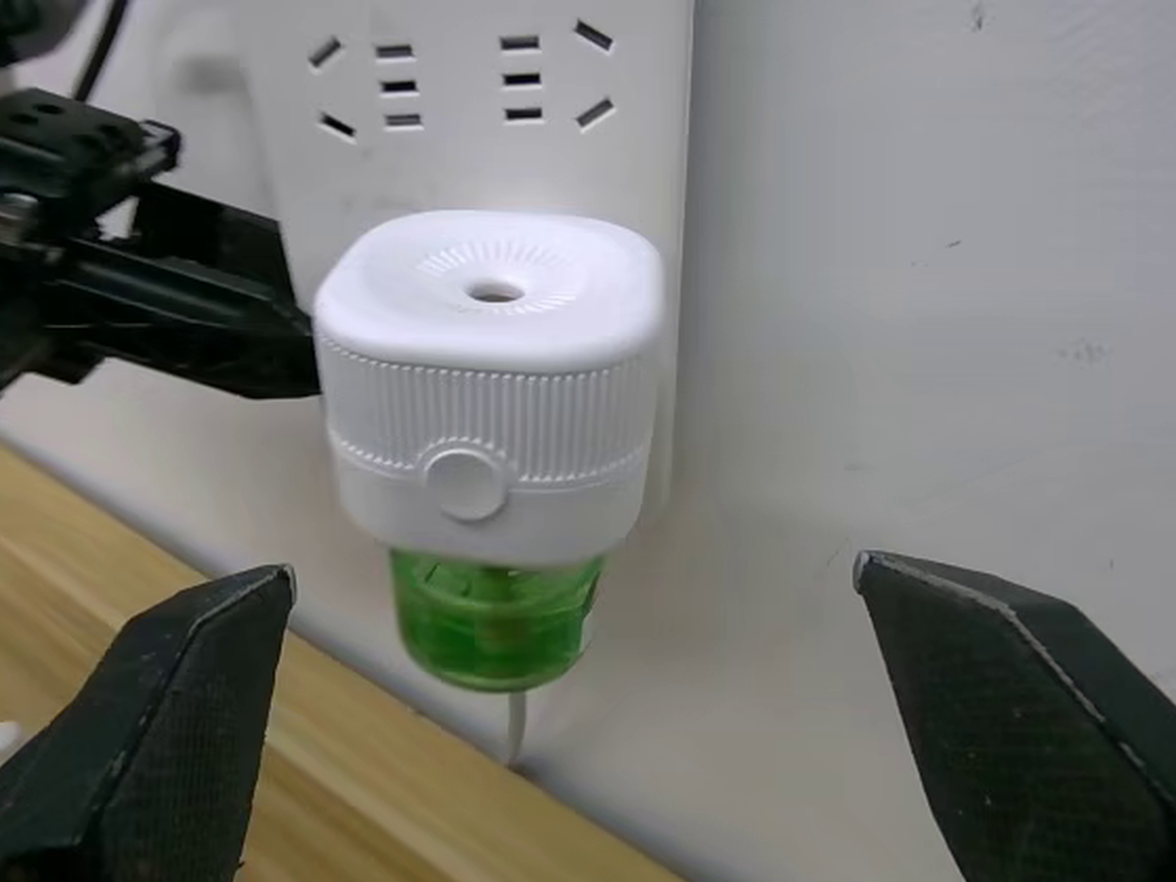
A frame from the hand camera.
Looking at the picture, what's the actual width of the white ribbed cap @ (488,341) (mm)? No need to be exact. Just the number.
50
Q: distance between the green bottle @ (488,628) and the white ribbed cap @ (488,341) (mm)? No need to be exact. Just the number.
69
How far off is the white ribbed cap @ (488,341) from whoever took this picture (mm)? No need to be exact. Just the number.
115
